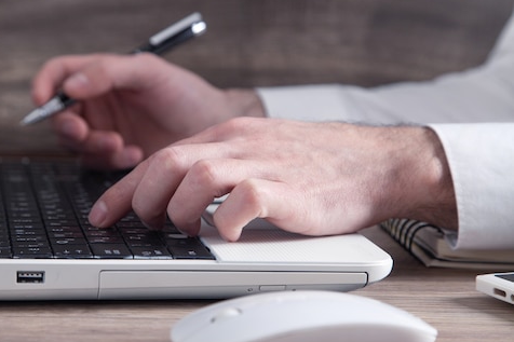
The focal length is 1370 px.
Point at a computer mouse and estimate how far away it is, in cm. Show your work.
Position in the image: (298, 331)
Edge pixels: (171, 336), (434, 329)
Size in the image = √((434 − 171)² + (336 − 329)²) = 263 px
True size ≈ 10.1 cm
Depth = focal length × true size / size in the image = 1370 × 10.1 / 263 = 52.6 cm
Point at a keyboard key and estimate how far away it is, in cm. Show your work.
Position in the image: (110, 250)
Edge pixels: (90, 246), (132, 254)
Size in the image = √((132 − 90)² + (254 − 246)²) = 43 px
True size ≈ 1.9 cm
Depth = focal length × true size / size in the image = 1370 × 1.9 / 43 = 60.5 cm
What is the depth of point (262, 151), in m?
0.655
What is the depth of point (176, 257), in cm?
59.3
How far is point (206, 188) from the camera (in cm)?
61.6
